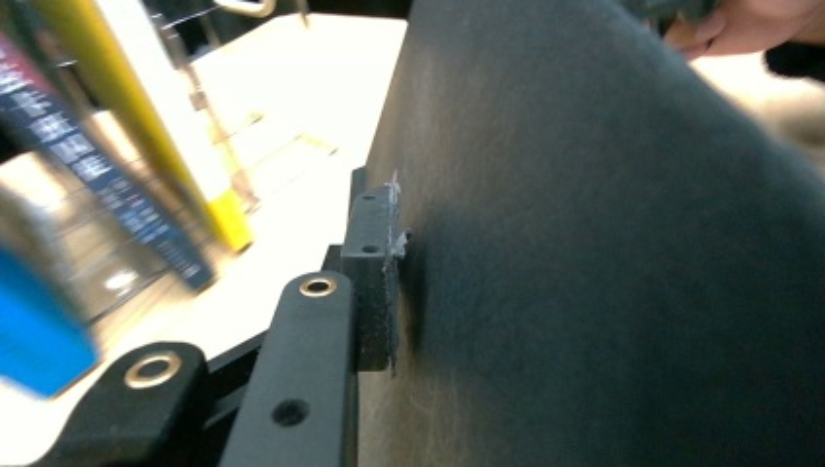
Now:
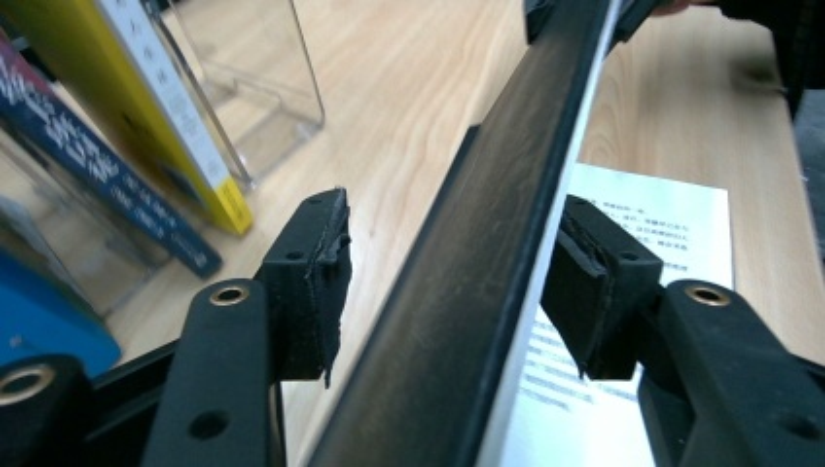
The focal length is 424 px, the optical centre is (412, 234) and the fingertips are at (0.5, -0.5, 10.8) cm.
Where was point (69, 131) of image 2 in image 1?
[57, 129]
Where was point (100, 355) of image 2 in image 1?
[74, 359]
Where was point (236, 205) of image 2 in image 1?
[235, 219]
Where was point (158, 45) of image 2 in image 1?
[161, 55]
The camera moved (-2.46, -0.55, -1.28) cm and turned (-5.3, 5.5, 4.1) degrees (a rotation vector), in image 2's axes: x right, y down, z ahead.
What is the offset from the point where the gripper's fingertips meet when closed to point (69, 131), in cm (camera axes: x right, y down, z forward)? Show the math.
In image 1: (57, 129)
Lens distortion: small
With the camera's turn undone = (57, 129) rotated by (5.3, -5.5, -4.1) degrees = (-39, 105)
Shift in x = -39 - 69 = -108 px
Pixels from centre = -39 - 412 = -451 px
Depth = (focal length * move right - pixels from centre * move ahead) / shift = (424 * (-2.46) - (-451) * (-1.28)) / (-108) = (-1043.04 - 577.28) / (-108) = -1620.32 / (-108) = 15.0 cm
Right of the camera ~ -12.3 cm
Down from the camera ~ -3.7 cm
From the fingertips = (right, down, depth) - fingertips = (-12.3, -3.7, 15.0) - (0.5, -0.5, 10.8) = (-12.8, -3.2, 4.2) cm
Between the fingers? no
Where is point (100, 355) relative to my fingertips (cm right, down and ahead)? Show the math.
In image 1: (74, 359)
Lens distortion: small
With the camera's turn undone = (74, 359) rotated by (5.3, -5.5, -4.1) degrees = (22, 353)
Shift in x = 22 - 100 = -78 px
Pixels from centre = 22 - 412 = -390 px
Depth = (focal length * move right - pixels from centre * move ahead) / shift = (424 * (-2.46) - (-390) * (-1.28)) / (-78) = (-1043.04 - 499.2) / (-78) = -1542.24 / (-78) = 19.8 cm
Right of the camera ~ -14.8 cm
Down from the camera ~ 5.7 cm
From the fingertips = (right, down, depth) - fingertips = (-14.8, 5.7, 19.8) - (0.5, -0.5, 10.8) = (-15.3, 6.2, 9.0) cm
Between the fingers? no
